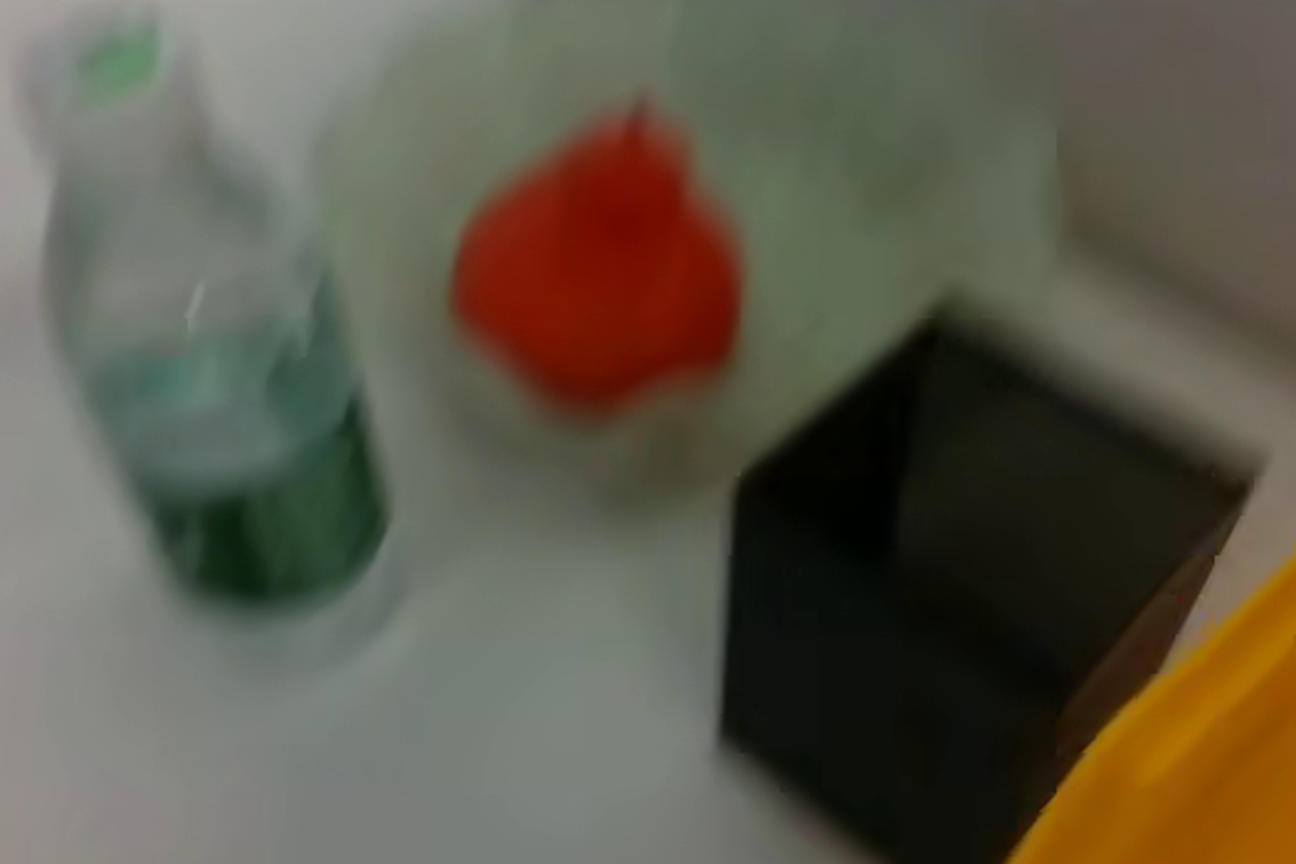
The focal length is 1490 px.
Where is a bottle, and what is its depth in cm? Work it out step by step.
Pixel: (191, 302)
Edges: (73, 376), (322, 261)
Size in the image = sqrt((322 - 73)**2 + (376 - 261)**2) = 274 px
Physical size ~ 5.4 cm
Distance = focal length * physical size / size in the image = 1490 * 5.4 / 274 = 29.4 cm
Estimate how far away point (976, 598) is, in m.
0.348
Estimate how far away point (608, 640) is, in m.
0.378
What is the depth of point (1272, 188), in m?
0.431
